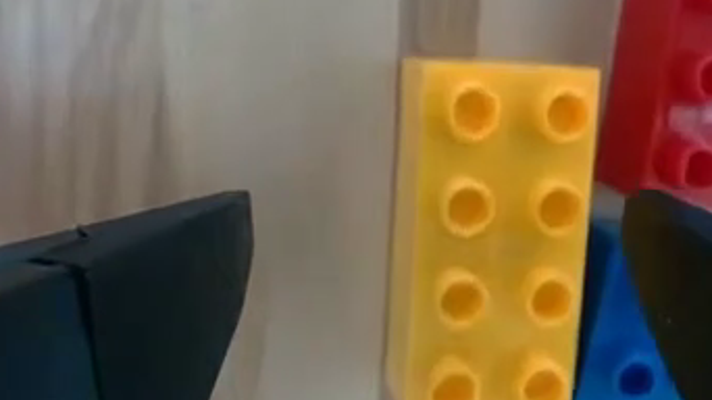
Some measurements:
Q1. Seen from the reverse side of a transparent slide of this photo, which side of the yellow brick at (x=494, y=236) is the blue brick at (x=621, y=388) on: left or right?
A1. Left.

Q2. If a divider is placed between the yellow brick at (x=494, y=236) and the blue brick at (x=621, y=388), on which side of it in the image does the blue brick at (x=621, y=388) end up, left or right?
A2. Right.

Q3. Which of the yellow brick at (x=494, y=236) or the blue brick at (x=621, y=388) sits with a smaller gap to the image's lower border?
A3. The blue brick.

